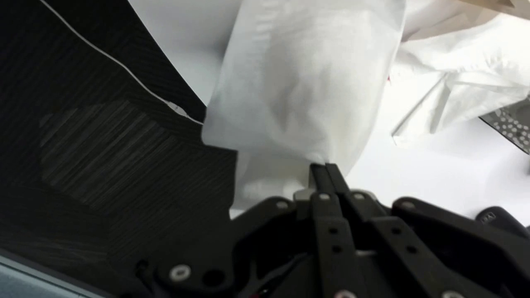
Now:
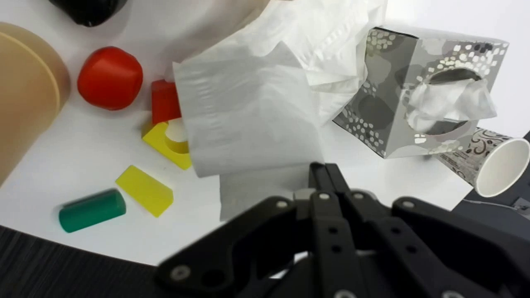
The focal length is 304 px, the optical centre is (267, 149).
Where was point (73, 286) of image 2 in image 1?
[146, 191]
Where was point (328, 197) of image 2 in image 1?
on the gripper
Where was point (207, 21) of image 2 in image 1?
[423, 13]
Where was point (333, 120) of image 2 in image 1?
[480, 116]
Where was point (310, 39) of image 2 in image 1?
[504, 48]
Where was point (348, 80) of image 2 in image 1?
[517, 87]
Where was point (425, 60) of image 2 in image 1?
out of view
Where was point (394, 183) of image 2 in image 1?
[492, 186]
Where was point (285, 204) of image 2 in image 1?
on the gripper
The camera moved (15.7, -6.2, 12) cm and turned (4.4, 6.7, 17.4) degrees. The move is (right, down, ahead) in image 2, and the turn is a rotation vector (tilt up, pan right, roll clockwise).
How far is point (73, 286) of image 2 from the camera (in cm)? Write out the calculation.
Same point in image 1: (146, 191)
Lens distortion: small
Corrected for the turn = (146, 191) rotated by (-4.4, -6.7, -17.4) degrees = (124, 260)
Parallax in x = 124 - 73 = 51 px
Pixels from centre = 124 - 267 = -143 px
Depth = (focal length * move right - pixels from centre * move ahead) / parallax = (304 * 15.7 - (-143) * 12) / 51 = (4772.8 - (-1716)) / 51 = 6488.8 / 51 = 127.2 cm
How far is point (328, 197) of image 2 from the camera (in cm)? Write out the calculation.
Same point in image 1: it moves with the camera, so can't triangulate
Depth ~ 12.8 cm
